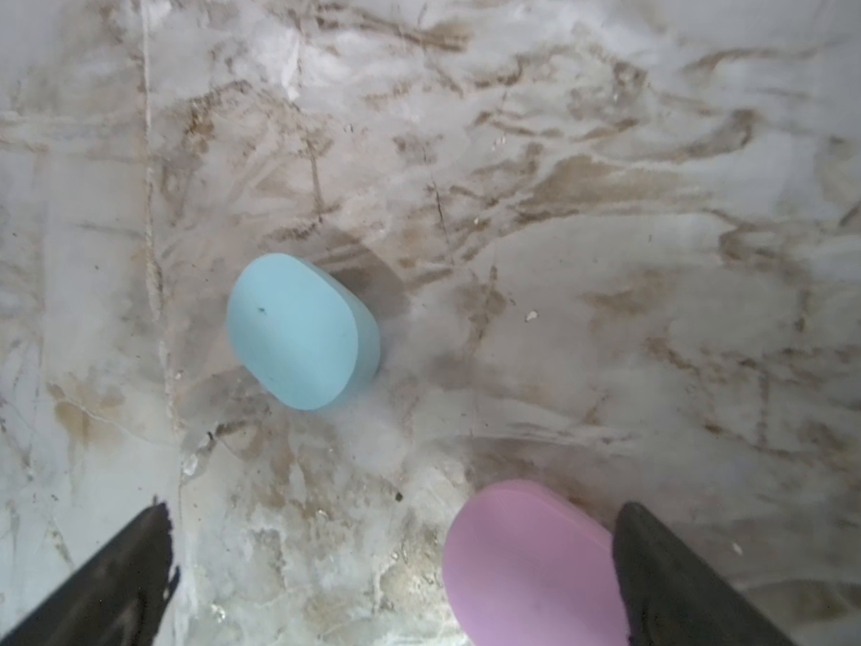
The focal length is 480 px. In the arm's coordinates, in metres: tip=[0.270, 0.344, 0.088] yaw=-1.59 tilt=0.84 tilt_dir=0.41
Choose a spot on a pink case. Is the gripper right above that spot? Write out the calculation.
Pink case: pixel (527, 584)
Spot straight below the gripper: (477, 482)
Error right in the picture ≈ 0.016 m
Error up in the picture ≈ -0.021 m
Picture right, in the arm's axes = (cos(yaw), sin(yaw)) = (cos(-1.59), sin(-1.59)) = (-0.019, -1.000)
Picture up, in the arm's axes = (-sin(yaw), cos(yaw)) = (1.000, -0.019)
Move = error right * picture right + error up * picture up = 0.016 * (-0.019, -1.000) + (-0.021) * (1.000, -0.019) = (-0.021, -0.016) m
Goal = tip + move = (0.270, 0.344) + (-0.021, -0.016) = (0.249, 0.328) m
Length of the move = sqrt((-0.021)^2 + (-0.016)^2) = 0.026 m
Lined up (within 0.02 m)? 0.026 >= 0.02, so no
